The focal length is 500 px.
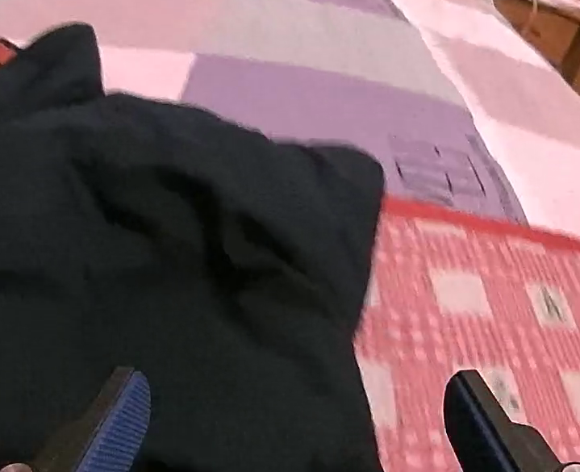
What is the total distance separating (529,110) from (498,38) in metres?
0.367

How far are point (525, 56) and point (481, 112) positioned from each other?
42.4 centimetres

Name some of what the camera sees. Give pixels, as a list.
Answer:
- large dark navy padded coat [122, 280]

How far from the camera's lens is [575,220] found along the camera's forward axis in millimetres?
444

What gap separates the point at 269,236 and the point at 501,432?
0.153 m

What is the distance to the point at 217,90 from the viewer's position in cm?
47.0

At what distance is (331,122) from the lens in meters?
0.464

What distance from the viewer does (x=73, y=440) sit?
77mm

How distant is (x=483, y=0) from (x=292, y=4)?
0.739 m

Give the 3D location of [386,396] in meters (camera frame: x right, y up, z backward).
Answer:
(0.051, -0.085, -0.252)

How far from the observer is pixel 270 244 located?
22.2cm

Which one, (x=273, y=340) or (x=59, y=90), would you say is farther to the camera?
(x=59, y=90)

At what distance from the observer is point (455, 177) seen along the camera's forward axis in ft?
1.447

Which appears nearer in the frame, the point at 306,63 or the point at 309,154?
the point at 309,154

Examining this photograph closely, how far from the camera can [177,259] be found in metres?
0.222

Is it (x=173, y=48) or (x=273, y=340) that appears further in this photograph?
(x=173, y=48)

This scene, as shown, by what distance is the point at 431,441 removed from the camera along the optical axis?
0.769 feet

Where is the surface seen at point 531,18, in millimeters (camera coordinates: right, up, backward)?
(802, 734, -1415)
